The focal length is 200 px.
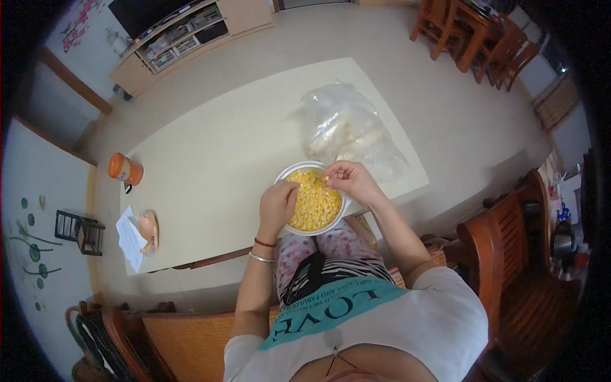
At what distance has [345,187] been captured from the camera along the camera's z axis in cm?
37.8

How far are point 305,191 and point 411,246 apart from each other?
0.283 m

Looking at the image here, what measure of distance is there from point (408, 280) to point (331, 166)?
29.8 cm

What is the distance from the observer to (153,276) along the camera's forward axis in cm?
109.7

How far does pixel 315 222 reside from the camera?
458 mm

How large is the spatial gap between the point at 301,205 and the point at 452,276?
364 mm

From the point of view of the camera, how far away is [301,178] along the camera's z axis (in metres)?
0.493

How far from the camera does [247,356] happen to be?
0.714ft

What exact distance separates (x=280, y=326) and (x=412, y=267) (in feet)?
0.951

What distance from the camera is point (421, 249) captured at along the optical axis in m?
0.348

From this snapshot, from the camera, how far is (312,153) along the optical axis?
529mm

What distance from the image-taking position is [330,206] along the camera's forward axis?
1.583 feet

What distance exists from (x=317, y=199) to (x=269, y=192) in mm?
135

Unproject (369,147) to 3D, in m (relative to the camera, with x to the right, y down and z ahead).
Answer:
(0.201, -0.144, 0.513)

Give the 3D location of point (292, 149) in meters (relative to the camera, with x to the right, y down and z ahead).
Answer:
(-0.018, -0.147, 0.582)

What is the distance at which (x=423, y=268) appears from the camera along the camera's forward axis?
34.0 centimetres

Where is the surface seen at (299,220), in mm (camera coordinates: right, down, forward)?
(2, 52, 458)
